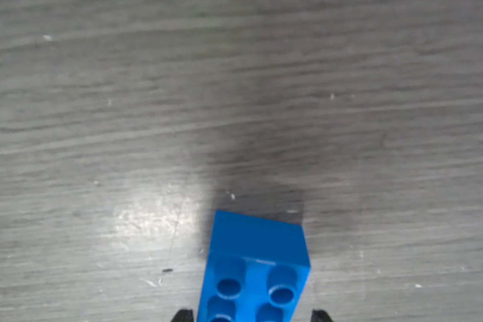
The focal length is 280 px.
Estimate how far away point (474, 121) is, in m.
0.084
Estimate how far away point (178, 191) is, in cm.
9.5
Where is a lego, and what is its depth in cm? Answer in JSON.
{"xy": [257, 263], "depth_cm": 8.5}
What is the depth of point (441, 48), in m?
0.075
